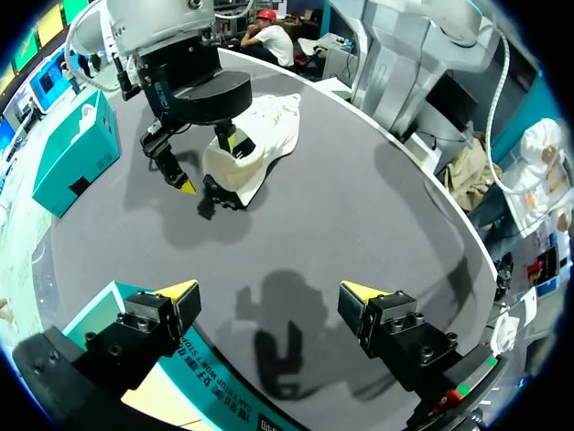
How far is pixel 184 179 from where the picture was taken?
0.699 feet

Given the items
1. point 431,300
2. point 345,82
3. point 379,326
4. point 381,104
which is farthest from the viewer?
point 345,82

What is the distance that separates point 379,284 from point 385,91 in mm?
715

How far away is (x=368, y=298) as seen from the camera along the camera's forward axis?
3.21 inches

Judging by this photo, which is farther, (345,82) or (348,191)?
(345,82)

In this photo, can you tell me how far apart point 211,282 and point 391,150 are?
0.51 meters

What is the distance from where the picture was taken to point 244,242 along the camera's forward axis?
309 mm

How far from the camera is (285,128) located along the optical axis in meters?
0.35

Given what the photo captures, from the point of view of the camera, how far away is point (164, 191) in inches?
13.14

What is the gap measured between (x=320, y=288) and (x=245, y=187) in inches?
8.03

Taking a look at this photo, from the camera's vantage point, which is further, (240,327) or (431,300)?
(431,300)

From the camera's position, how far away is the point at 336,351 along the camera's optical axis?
0.24 meters

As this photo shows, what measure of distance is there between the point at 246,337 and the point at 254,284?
0.284ft

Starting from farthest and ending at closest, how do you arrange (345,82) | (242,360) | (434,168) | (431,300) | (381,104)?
(345,82), (434,168), (381,104), (431,300), (242,360)

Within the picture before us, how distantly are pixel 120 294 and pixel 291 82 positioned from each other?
0.69 m

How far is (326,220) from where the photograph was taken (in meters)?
0.34

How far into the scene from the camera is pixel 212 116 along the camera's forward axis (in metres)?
0.14

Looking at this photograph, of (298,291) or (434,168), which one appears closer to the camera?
(298,291)

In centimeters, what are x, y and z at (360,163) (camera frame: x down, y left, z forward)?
(-11.6, -16.6, 40.5)

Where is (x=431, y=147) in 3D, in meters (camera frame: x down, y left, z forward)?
(-0.386, -0.833, 0.830)

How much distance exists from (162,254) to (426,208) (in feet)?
1.85

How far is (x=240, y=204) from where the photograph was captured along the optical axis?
325 mm

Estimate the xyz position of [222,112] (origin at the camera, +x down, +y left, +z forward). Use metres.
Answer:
(-0.085, 0.052, 0.137)
